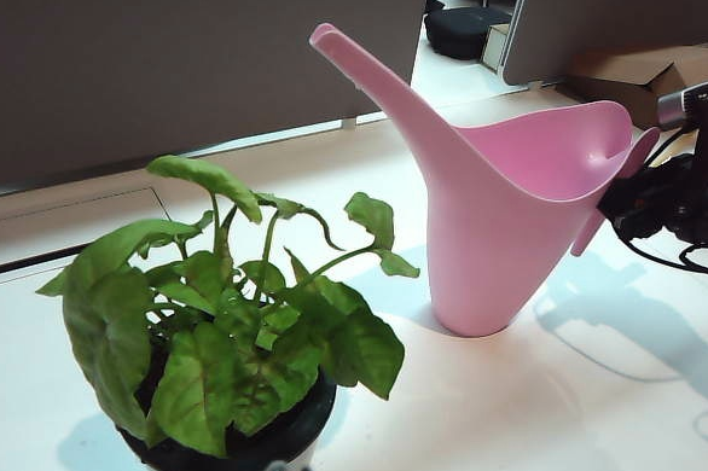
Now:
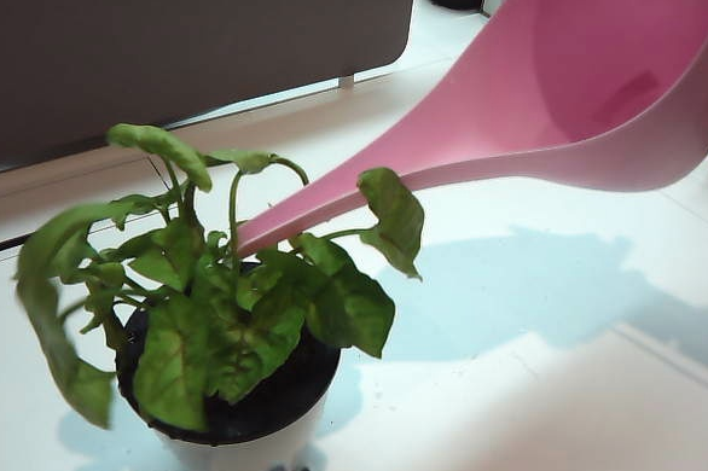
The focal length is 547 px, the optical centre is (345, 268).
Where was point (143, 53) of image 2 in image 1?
[160, 87]
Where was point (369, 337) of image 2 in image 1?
[377, 378]
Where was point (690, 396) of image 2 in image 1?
[677, 447]
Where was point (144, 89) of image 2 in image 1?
[158, 121]
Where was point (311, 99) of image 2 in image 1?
[315, 138]
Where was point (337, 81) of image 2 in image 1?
[340, 122]
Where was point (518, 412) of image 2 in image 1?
[511, 455]
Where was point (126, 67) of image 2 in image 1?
[142, 99]
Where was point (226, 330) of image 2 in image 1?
[245, 362]
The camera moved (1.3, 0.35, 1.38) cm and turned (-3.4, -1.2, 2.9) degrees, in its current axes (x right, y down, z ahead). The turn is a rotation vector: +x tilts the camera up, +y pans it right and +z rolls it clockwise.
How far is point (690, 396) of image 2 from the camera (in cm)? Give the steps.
Same point in image 1: (677, 447)
Lens distortion: small
With the camera's turn undone = (677, 447) rotated by (3.4, 1.2, -2.9) degrees = (695, 397)
Parallax in x = 695 − 690 = 5 px, too small to triangulate
Depth by eye ≈ 46.8 cm
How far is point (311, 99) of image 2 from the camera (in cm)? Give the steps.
Same point in image 1: (315, 138)
Lens distortion: small
With the camera's turn undone = (315, 138) rotated by (3.4, 1.2, -2.9) degrees = (319, 105)
Parallax in x = 319 − 311 = 8 px, too small to triangulate
Depth by eye ≈ 79.2 cm
